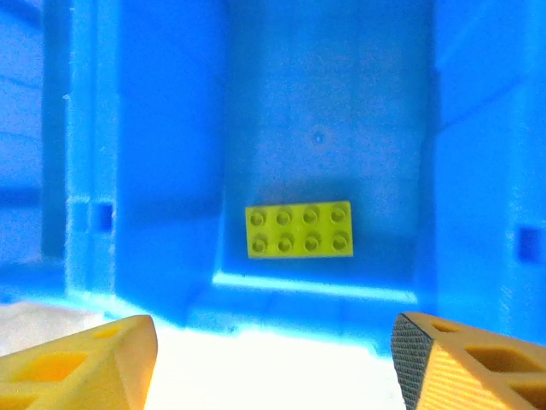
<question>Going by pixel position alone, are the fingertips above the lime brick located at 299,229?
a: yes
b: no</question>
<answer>b</answer>
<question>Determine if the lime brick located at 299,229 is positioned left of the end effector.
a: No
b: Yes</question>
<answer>a</answer>
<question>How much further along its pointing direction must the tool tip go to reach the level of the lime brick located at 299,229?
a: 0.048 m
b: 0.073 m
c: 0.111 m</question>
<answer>c</answer>
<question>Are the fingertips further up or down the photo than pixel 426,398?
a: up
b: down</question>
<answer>a</answer>
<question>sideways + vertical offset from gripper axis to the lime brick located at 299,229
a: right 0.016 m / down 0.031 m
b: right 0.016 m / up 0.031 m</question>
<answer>a</answer>
